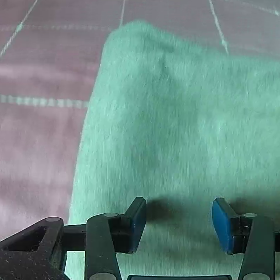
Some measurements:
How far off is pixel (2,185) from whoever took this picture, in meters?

0.195 meters

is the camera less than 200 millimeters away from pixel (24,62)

No

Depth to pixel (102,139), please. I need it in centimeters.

18.8 centimeters

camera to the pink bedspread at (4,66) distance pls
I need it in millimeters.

276 millimeters

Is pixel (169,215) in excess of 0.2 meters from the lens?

No

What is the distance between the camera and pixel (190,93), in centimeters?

21.5 centimeters

